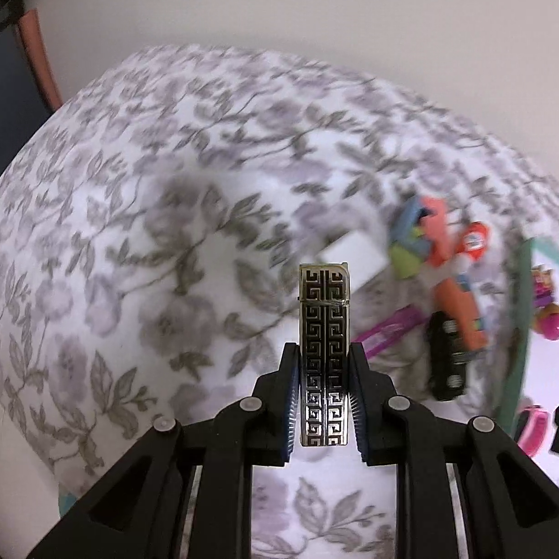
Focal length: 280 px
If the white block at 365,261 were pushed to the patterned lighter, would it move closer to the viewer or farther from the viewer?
closer
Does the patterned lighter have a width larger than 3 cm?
no
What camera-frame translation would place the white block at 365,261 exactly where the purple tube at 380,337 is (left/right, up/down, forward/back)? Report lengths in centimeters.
1.1 cm to the right; 6.0 cm down; 0.7 cm back
